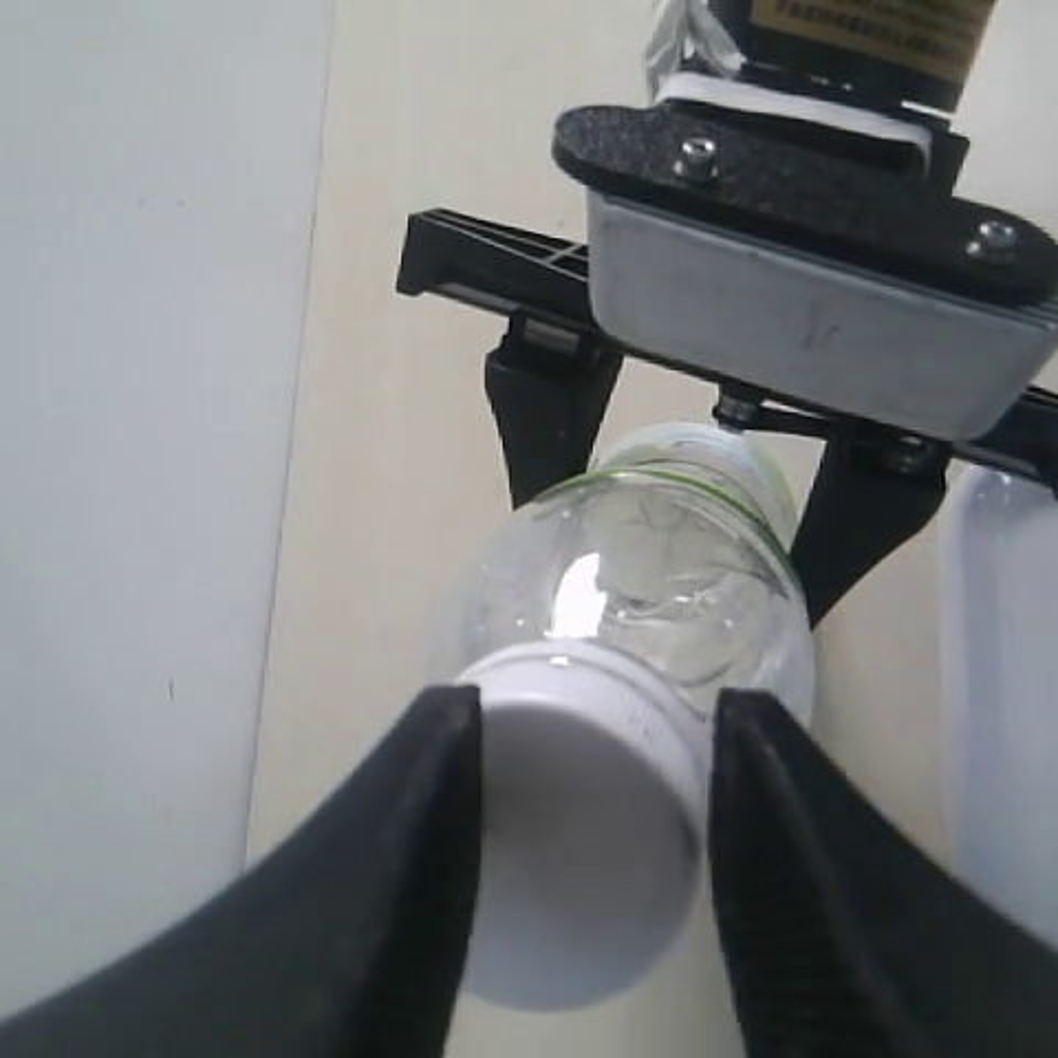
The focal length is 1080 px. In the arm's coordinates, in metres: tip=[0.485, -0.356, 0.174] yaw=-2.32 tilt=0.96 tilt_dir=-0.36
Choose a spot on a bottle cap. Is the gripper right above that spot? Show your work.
Bottle cap: pixel (567, 884)
Going straight down, the gripper lands at: (610, 769)
Offset right in the image ≈ -0.001 m
Offset up in the image ≈ -0.012 m
Image right, in the arm's axes = (cos(yaw), sin(yaw)) = (cos(-2.32), sin(-2.32)) = (-0.681, -0.732)
Image up, in the arm's axes = (-sin(yaw), cos(yaw)) = (0.732, -0.681)
Move = offset right × image right + offset up × image up = -0.001 × (-0.681, -0.732) + (-0.012) × (0.732, -0.681) = (-0.008, 0.009) m
Target = tip + move = (0.485, -0.356) + (-0.008, 0.009) = (0.477, -0.347) m
Distance to move = √((-0.008)² + 0.009²) = 0.012 m
Lined up (within 0.02 m)? 0.012 < 0.02, so yes
